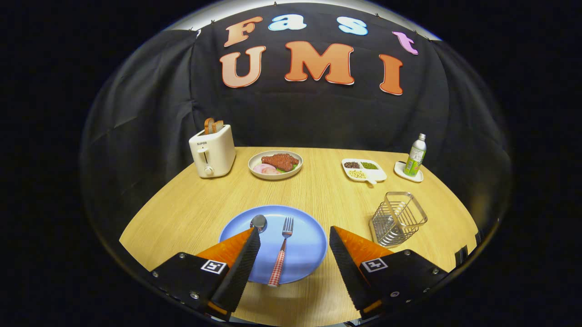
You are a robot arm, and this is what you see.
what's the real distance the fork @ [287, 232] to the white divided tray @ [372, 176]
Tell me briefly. Close to 34.1 centimeters.
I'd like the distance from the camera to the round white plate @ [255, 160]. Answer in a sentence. I'd estimate 56.4 centimeters.
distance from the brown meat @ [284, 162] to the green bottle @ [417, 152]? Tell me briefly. Around 49.0 centimeters, point to point.
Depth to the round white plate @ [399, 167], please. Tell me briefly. 50.9 centimeters, roughly.
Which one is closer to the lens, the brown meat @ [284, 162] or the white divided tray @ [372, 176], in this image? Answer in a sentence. The white divided tray is the nearer one.
